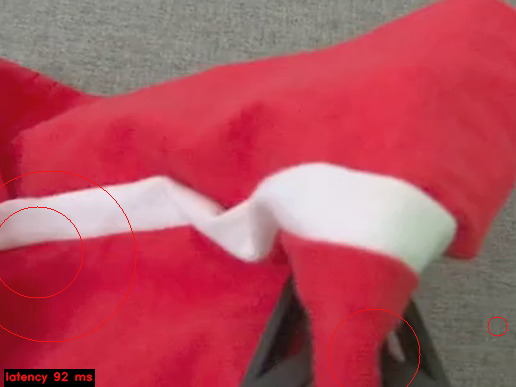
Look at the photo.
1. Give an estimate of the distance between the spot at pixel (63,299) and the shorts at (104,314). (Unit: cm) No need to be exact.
1
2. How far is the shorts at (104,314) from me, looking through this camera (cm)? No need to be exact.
15
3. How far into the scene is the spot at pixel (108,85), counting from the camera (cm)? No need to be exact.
21
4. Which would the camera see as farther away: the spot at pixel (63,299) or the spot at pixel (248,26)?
spot at pixel (248,26)
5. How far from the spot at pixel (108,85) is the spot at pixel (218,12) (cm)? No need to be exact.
4
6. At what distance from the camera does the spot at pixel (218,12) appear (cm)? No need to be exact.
22
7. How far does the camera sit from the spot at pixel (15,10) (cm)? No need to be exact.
22
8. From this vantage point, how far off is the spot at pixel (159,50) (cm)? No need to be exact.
21
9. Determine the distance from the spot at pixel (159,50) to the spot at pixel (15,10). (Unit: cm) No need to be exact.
5
